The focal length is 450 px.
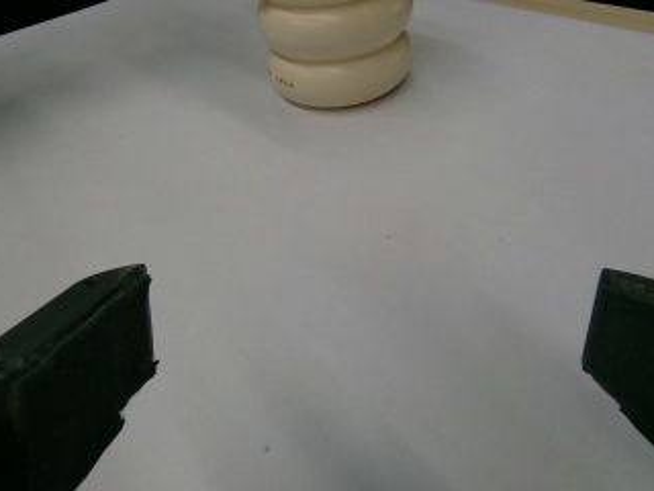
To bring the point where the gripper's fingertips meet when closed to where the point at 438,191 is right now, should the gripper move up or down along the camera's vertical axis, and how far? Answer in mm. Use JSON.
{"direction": "up", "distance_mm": 35}

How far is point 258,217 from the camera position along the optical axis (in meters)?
0.24

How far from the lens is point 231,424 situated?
0.526 feet

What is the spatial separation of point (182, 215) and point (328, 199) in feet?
0.27

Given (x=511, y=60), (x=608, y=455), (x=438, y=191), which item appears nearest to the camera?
(x=608, y=455)

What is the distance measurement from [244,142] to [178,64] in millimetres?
156

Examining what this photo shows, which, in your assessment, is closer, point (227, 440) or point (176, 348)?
point (227, 440)

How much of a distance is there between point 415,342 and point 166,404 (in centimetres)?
9.9

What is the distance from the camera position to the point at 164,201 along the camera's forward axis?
0.26 metres

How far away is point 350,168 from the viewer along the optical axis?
25.6cm

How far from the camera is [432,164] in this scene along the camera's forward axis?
0.25m

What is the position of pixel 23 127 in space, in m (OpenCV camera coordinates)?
(-0.239, -0.093, 0.344)

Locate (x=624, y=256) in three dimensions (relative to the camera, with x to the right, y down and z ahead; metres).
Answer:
(0.126, 0.005, 0.189)

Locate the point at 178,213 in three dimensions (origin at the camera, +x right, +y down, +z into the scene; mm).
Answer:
(-83, -18, 247)

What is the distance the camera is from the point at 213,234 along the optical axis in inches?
9.15

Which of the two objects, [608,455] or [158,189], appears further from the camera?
[158,189]

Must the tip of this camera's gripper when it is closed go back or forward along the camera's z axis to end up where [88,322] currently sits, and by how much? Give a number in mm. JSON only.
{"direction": "back", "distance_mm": 45}

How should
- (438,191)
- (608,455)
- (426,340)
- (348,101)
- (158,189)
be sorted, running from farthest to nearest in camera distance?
(348,101), (158,189), (438,191), (426,340), (608,455)

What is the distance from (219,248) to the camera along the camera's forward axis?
22.4 centimetres

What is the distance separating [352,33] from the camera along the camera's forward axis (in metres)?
0.26

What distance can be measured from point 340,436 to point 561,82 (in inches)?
10.54

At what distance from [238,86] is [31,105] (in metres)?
0.18

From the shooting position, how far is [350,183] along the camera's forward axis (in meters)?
0.25

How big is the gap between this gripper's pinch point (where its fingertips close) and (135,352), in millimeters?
55

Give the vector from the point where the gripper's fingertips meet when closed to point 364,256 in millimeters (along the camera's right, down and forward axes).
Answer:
(10, -1, 96)

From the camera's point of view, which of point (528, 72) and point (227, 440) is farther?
point (528, 72)

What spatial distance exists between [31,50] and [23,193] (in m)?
0.28
